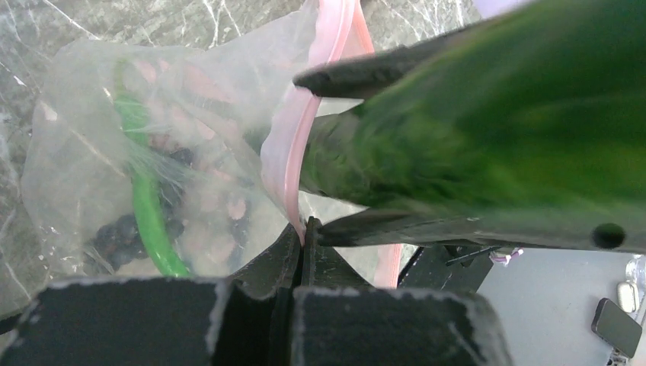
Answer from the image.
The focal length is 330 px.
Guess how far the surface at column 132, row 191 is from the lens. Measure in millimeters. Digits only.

333

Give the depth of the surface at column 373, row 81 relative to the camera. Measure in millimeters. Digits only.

96

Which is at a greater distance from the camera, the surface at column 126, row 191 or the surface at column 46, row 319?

surface at column 126, row 191

